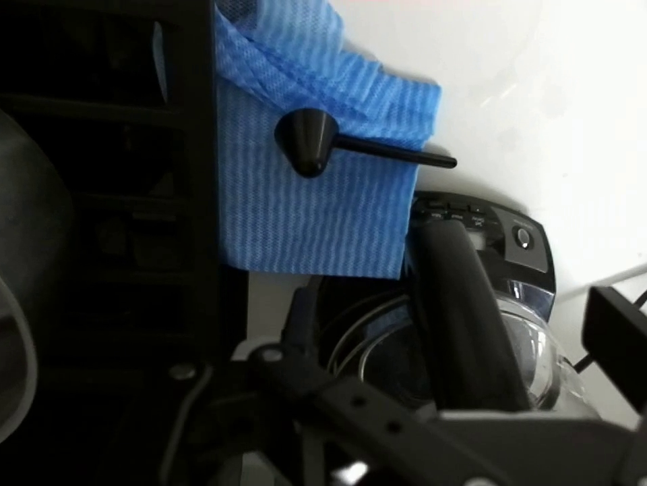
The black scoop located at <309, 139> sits ten inches from the camera.
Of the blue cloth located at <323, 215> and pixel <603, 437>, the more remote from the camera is the blue cloth located at <323, 215>.
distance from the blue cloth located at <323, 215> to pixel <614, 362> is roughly eight inches
